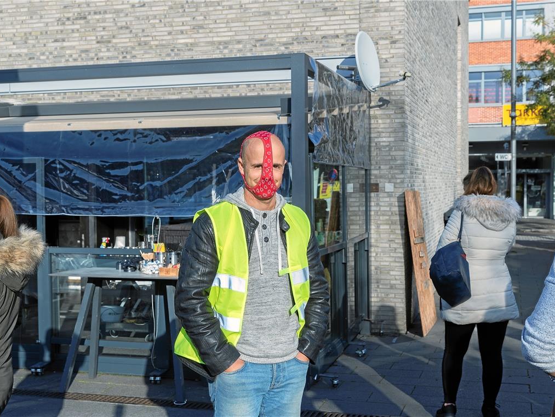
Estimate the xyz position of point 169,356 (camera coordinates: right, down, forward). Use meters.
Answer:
(-1.07, 1.46, 6.44)

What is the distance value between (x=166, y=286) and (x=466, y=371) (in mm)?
3111

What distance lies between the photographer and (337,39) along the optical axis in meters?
8.18

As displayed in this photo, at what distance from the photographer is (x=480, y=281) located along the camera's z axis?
4.82 m

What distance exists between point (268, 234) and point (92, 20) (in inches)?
281

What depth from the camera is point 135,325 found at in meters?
6.76

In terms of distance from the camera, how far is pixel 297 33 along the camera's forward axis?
831 centimetres

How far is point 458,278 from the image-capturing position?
183 inches

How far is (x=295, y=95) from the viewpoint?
18.4ft

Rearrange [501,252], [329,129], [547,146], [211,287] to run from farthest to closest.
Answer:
1. [547,146]
2. [329,129]
3. [501,252]
4. [211,287]

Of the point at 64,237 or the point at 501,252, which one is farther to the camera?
the point at 64,237

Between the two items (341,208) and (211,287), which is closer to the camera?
(211,287)

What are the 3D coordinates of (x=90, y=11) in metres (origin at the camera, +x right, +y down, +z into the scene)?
(-2.59, -2.71, 9.07)

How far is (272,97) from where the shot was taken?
6.29 metres

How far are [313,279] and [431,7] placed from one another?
8.94 metres

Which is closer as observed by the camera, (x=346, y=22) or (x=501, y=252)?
(x=501, y=252)

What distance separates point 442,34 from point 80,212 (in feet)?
28.5

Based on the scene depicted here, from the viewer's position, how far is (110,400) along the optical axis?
18.9 ft

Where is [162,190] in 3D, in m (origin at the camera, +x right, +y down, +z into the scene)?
(-1.15, -0.18, 6.57)

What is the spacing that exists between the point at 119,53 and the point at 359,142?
144 inches

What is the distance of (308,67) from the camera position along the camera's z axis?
18.6 feet

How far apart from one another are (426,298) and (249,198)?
233 inches

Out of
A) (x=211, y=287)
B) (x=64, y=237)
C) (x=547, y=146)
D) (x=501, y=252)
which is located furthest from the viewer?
(x=547, y=146)
